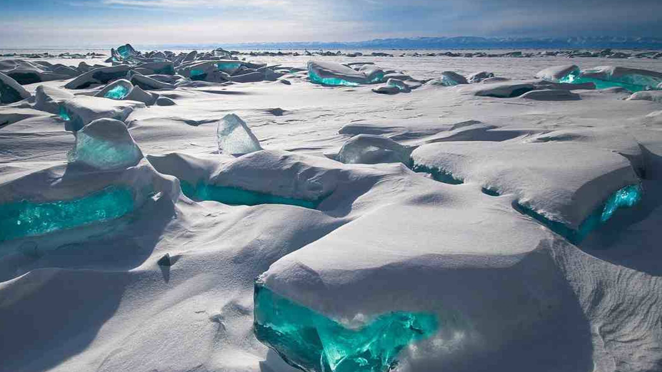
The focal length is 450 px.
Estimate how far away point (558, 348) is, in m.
1.718
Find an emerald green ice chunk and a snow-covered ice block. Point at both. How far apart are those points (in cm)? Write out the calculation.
Emerald green ice chunk: pixel (37, 217), depth ≈ 262.5 cm
Snow-covered ice block: pixel (409, 283), depth ≈ 171.8 cm
Gap across the image ≈ 194.0 cm
Depth gap = 262.5 − 171.8 = 90.7 cm
Distance = √(gap across the image² + depth gap²) = √(194.0² + 90.7²) = 214.2 cm
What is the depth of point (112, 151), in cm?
309.0
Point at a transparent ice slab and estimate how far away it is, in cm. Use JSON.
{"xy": [235, 136], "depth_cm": 391.5}
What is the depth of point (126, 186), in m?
2.871
